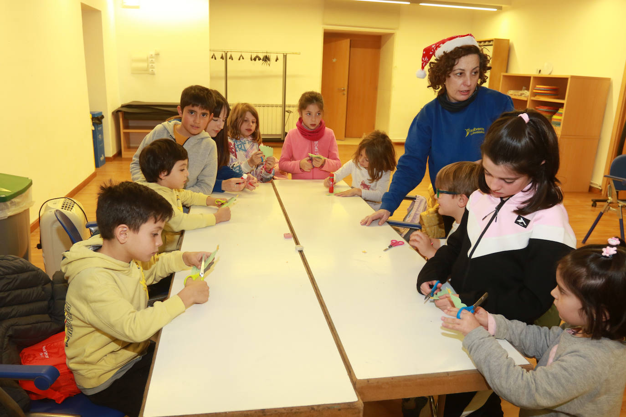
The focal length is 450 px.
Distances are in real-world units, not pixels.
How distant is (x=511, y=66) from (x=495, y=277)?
816cm

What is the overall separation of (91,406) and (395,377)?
919 mm

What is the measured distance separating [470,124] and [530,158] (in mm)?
972

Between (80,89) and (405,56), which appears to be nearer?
(80,89)

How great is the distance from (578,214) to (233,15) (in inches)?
268

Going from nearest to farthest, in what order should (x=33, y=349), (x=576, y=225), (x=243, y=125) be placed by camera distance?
(x=33, y=349)
(x=243, y=125)
(x=576, y=225)

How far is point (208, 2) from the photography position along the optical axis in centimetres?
824

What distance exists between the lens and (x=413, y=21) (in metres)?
9.23

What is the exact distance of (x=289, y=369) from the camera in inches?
42.8

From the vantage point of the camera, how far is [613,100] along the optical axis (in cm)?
595

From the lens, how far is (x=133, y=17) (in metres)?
7.30

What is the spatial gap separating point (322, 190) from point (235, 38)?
22.3 feet

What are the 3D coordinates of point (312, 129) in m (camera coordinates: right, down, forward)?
(0.00, -0.59, 3.37)

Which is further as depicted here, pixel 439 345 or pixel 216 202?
pixel 216 202

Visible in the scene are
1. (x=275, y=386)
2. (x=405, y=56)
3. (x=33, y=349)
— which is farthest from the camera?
(x=405, y=56)

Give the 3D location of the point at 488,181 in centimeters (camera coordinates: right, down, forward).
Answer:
(53, -8, 137)

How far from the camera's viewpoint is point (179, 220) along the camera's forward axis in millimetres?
2018

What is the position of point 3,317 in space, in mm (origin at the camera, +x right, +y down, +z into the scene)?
(-916, 323, 1333)

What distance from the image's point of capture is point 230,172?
9.54 feet

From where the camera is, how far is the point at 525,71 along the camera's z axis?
309 inches

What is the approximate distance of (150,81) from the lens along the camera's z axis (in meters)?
7.55

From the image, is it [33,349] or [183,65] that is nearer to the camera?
[33,349]

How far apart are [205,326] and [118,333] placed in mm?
239
